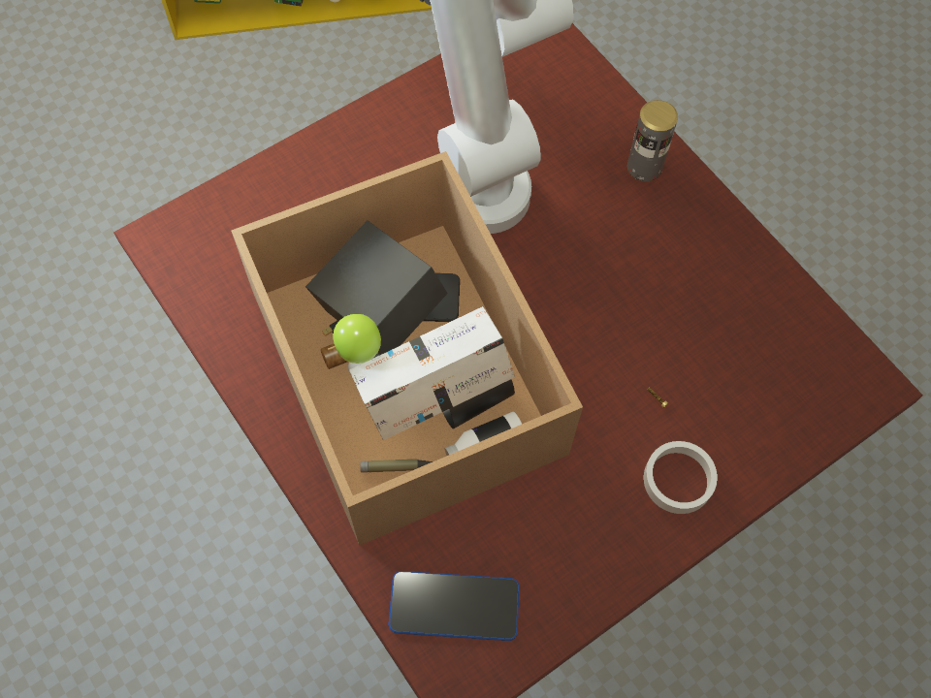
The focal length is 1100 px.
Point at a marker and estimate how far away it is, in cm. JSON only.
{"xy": [392, 465], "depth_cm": 142.7}
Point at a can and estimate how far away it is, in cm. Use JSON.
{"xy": [652, 140], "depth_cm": 153.9}
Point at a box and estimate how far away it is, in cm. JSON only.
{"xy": [433, 372], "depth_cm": 133.0}
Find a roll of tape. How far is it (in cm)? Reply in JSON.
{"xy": [692, 453], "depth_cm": 144.2}
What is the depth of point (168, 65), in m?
2.63
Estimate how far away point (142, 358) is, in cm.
230.6
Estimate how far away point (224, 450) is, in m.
2.22
